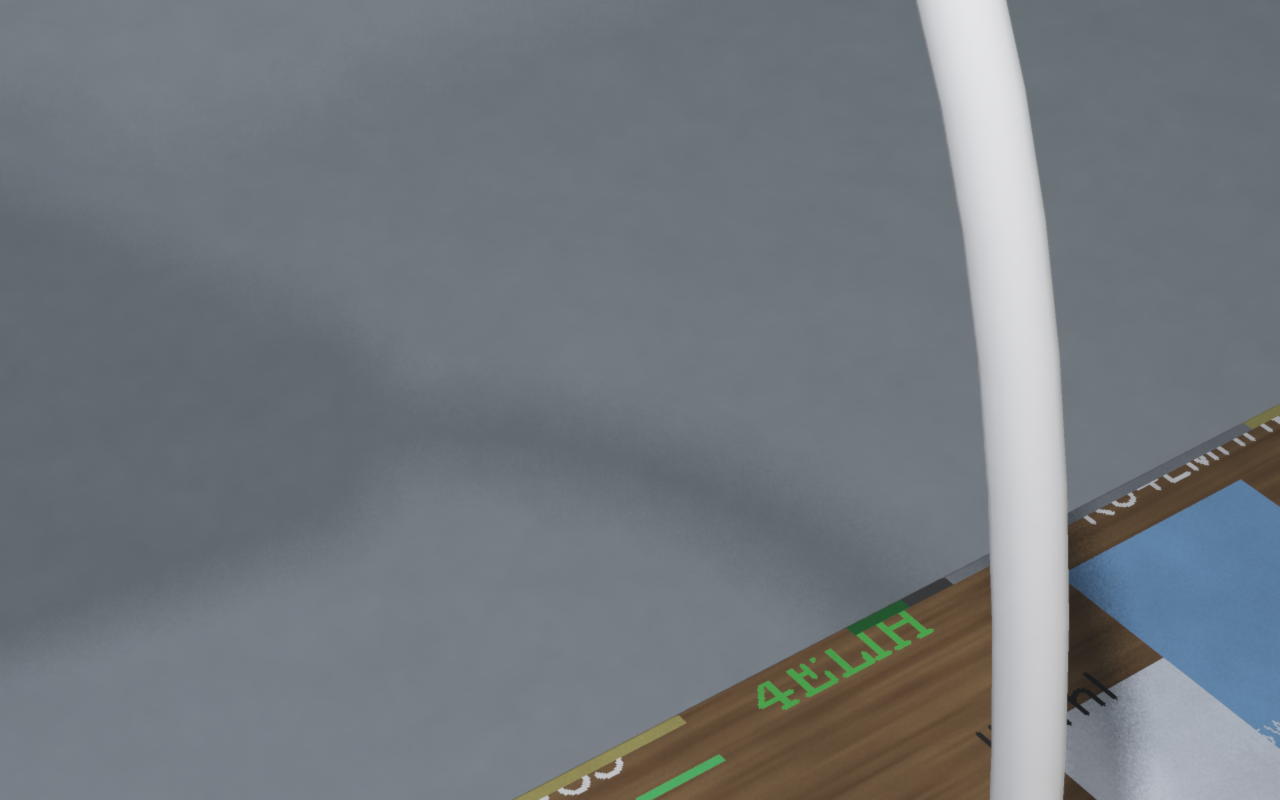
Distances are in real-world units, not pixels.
distance pixel 423,172 and pixel 359,522
Tell me briefly.
The distance from pixel 423,172 to pixel 359,522 is 0.40 m.
In this picture, how far from the camera is pixel 610,732? Answer in a sentence.
Seen from the camera, pixel 610,732 lies at a depth of 1.48 m.
Which sits in front relative to the camera, pixel 722,592 or pixel 921,78? Answer in a sentence.
Measured from the camera, the closer of pixel 722,592 and pixel 921,78 is pixel 722,592.
Compare the depth of pixel 1057,754 and pixel 423,172. Which is farther? Answer in a sentence.
Comparing pixel 423,172 and pixel 1057,754, the more distant object is pixel 423,172.
Looking at this photo, is pixel 359,522 farther from the camera than pixel 1046,259?
yes
Taking depth into account, what's the distance between pixel 610,732 and pixel 722,592? Tell me briefly.
The straight-line distance between pixel 610,732 and pixel 722,592 is 0.14 m.
How far do you reckon pixel 921,78 is from pixel 1046,259? Tell me briefly.
Straight-line distance, pixel 921,78 to pixel 1046,259: 1.69 m.
